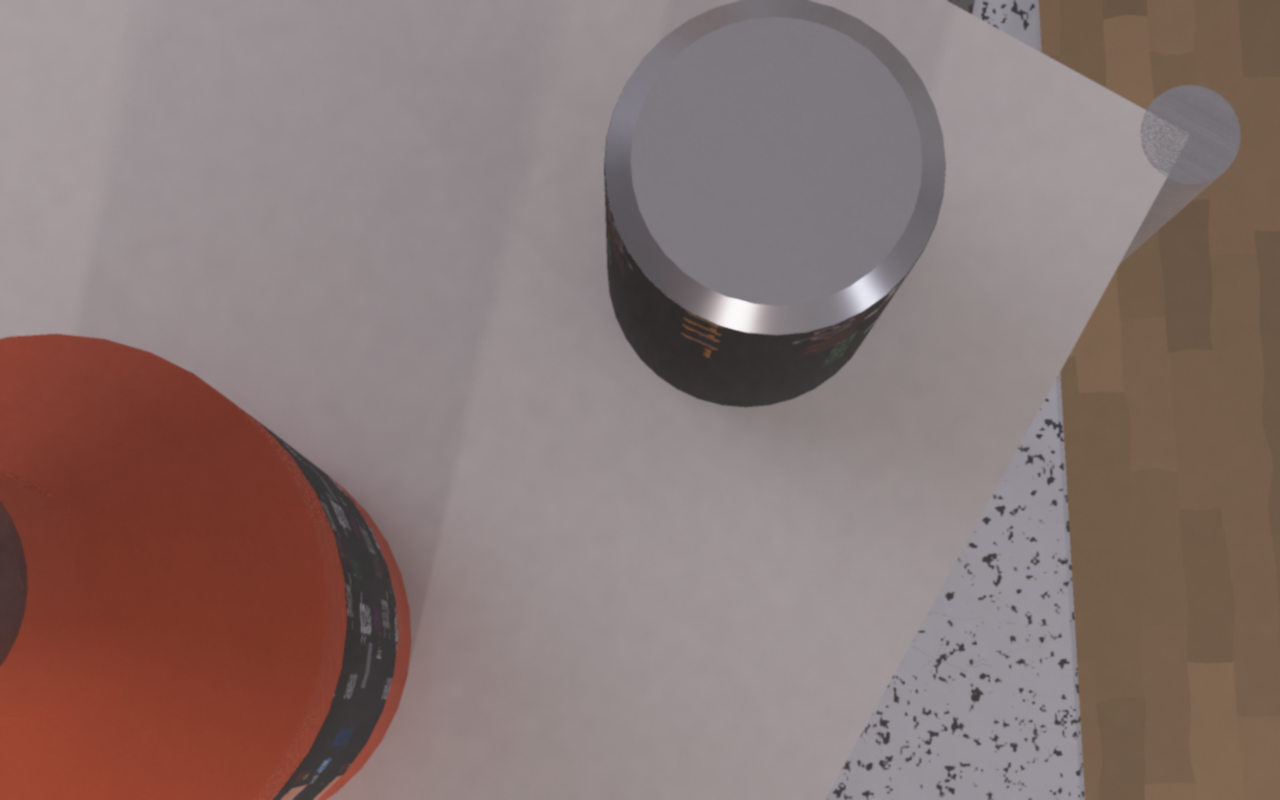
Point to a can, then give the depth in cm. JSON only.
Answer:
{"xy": [766, 197], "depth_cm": 50.8}

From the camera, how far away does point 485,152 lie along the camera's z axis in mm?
644

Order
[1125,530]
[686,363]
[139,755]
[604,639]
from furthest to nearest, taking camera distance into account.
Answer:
[1125,530], [604,639], [686,363], [139,755]

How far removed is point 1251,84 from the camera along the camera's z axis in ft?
6.056

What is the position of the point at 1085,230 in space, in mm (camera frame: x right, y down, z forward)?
(87, -33, 644)

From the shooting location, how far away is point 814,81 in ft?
1.674

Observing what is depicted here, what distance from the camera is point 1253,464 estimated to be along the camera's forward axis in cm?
182.7

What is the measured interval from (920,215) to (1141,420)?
134.0 centimetres

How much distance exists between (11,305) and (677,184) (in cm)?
18.5

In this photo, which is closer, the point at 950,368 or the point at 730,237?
the point at 730,237

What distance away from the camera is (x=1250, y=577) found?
182.1 centimetres

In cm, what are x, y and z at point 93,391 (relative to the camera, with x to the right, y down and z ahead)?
(-7.2, -0.1, 43.4)

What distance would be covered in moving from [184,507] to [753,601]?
0.230 m

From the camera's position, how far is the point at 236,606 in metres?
0.428

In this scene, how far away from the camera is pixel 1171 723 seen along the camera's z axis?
1813 mm

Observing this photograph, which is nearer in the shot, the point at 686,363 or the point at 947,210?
the point at 686,363

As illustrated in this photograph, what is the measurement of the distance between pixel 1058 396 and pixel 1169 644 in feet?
2.158

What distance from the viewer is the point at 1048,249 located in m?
0.643
